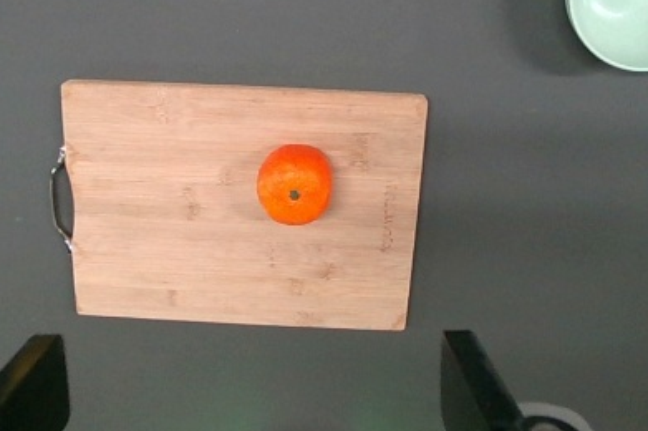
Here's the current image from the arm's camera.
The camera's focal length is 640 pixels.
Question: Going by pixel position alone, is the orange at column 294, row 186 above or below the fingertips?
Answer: above

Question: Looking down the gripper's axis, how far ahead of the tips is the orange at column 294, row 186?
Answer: 378 mm

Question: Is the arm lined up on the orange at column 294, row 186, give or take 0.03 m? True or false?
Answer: true

